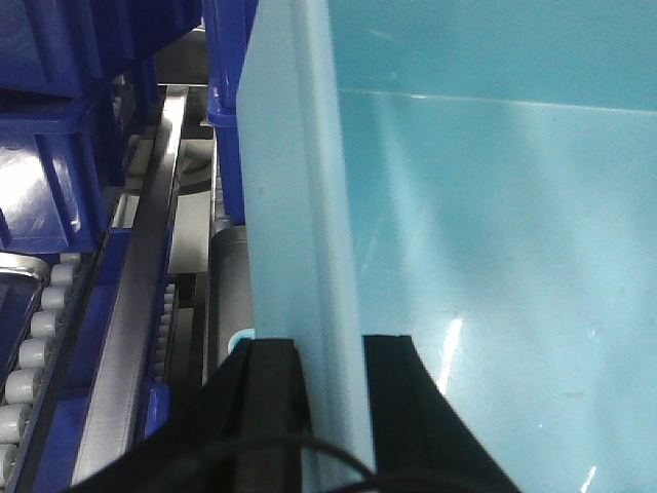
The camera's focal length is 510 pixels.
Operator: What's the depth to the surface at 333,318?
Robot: 9.3 centimetres
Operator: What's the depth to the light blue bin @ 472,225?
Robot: 22.1 centimetres
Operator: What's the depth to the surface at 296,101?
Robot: 11.7 centimetres
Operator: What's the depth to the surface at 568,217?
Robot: 22.4 centimetres
